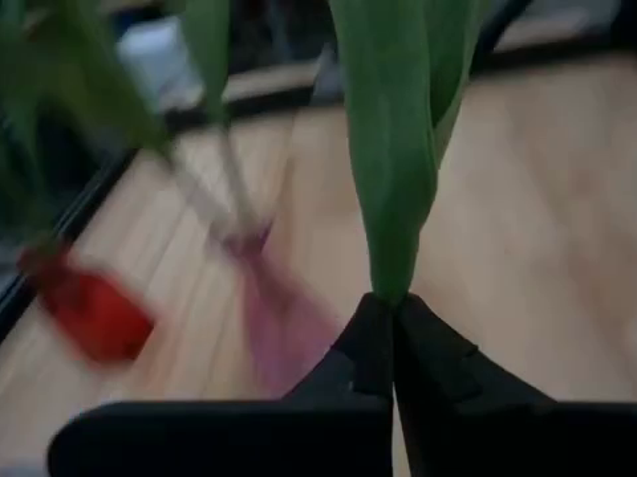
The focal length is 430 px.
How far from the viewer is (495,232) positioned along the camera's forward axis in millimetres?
368

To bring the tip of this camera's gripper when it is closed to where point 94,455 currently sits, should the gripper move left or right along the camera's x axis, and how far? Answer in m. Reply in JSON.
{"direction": "left", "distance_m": 0.038}

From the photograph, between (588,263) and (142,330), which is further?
(142,330)

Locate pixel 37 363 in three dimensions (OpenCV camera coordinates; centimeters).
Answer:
(-24.5, 11.0, 39.7)

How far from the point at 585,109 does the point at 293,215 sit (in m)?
0.360

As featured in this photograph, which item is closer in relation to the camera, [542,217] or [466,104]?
[542,217]

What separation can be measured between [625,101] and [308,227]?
1.294 ft

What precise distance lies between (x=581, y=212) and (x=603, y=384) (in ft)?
0.546

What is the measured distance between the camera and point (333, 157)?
0.531 meters

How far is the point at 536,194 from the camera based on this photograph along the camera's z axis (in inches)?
15.37

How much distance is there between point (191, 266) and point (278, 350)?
19.4 centimetres

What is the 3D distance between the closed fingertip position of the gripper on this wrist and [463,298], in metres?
0.239

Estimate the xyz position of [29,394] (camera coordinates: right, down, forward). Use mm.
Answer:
(-236, 129, 373)

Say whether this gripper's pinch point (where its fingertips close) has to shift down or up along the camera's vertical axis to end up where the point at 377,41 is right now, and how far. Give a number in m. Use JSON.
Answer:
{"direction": "up", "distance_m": 0.062}

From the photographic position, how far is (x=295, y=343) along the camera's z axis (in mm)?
285

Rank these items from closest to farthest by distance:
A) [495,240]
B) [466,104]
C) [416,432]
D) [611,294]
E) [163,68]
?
[416,432]
[611,294]
[495,240]
[466,104]
[163,68]

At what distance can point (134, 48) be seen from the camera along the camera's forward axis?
216.1 centimetres

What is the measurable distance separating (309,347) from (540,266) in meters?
0.195

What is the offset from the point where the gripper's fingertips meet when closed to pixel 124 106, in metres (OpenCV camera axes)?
(-0.088, -0.066, 0.048)

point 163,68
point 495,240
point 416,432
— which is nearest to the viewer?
point 416,432

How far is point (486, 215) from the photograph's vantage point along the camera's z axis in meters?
0.387

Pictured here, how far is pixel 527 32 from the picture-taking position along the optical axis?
625 millimetres

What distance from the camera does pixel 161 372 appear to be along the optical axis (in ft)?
1.157

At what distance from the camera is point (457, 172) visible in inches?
17.56

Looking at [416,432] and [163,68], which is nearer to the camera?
[416,432]

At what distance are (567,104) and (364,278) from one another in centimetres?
34.6

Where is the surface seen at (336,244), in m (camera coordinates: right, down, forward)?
(0.018, 0.006, 0.411)
